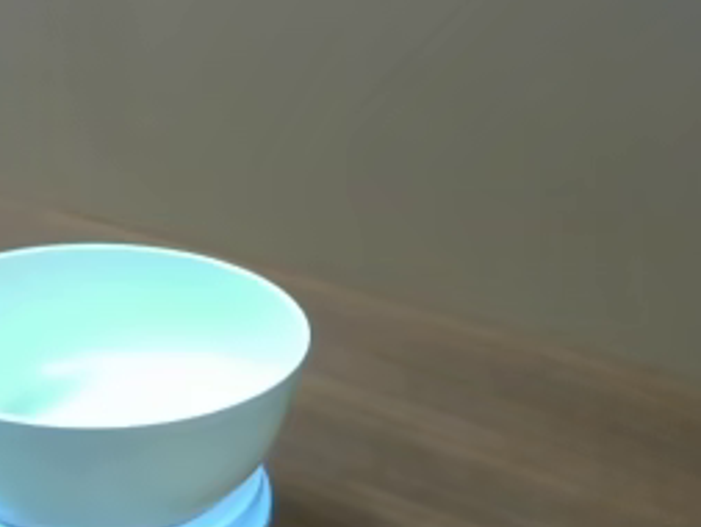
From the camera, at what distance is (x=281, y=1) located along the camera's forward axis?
0.645 m

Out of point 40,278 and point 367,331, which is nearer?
point 40,278

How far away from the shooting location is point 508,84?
0.599 meters

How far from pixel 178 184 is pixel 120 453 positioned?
45.4cm

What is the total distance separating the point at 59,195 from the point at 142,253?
1.242 ft

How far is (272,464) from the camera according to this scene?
0.459 m

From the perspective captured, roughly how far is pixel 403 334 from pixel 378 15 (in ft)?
0.716

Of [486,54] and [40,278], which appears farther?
[486,54]

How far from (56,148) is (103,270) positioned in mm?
371

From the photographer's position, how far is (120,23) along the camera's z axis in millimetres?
703

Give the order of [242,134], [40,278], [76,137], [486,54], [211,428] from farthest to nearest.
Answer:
[76,137], [242,134], [486,54], [40,278], [211,428]

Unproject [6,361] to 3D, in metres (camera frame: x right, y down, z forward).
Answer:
(-0.158, 0.045, 0.408)

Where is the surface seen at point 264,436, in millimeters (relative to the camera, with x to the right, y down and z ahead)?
(-33, 67, 342)

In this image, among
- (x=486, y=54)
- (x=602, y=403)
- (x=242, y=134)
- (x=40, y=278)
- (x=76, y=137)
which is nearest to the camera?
(x=40, y=278)

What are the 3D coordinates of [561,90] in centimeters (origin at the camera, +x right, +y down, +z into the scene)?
(13.6, -11.1, 58.8)

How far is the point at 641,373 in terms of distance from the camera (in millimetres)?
605

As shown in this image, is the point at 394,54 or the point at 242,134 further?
the point at 242,134

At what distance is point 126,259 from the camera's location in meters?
0.436

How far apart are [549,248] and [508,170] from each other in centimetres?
6.1

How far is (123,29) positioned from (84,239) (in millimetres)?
168

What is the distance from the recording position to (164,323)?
433mm

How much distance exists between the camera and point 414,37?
61.4 cm

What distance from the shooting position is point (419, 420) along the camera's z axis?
0.518m
